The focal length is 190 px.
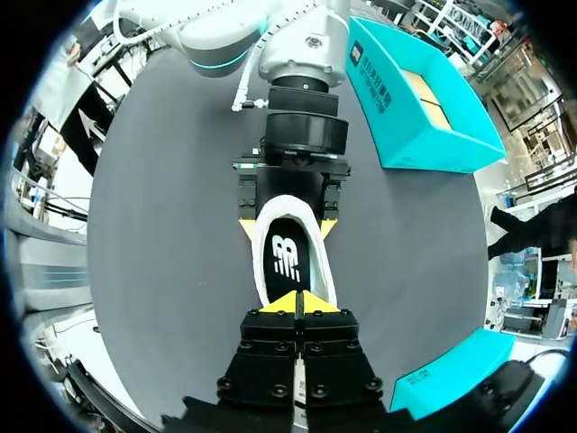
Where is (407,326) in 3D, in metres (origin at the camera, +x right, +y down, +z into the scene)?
(0.190, 0.184, 0.261)

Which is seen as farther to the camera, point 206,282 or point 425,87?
point 425,87

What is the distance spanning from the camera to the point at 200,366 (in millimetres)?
216

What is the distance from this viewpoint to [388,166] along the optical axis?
11.55 inches

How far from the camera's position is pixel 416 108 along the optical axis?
18.2 centimetres

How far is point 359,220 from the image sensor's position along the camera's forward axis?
0.925 feet

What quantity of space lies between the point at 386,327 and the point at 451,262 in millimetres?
189

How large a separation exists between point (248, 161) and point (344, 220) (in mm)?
164

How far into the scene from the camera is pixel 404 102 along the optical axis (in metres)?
0.200

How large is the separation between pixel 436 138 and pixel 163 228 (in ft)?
1.411

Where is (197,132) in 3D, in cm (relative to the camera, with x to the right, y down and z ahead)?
(-18.9, -16.5, 28.2)

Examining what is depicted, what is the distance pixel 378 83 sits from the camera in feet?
0.800

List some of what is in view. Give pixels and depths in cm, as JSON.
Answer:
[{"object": "white logo", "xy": [288, 257], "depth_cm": 22.7}]

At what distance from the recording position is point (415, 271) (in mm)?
278

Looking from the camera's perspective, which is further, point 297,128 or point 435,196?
point 435,196

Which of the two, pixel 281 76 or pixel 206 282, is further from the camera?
pixel 206 282

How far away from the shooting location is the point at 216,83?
1.004 ft

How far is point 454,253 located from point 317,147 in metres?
0.368
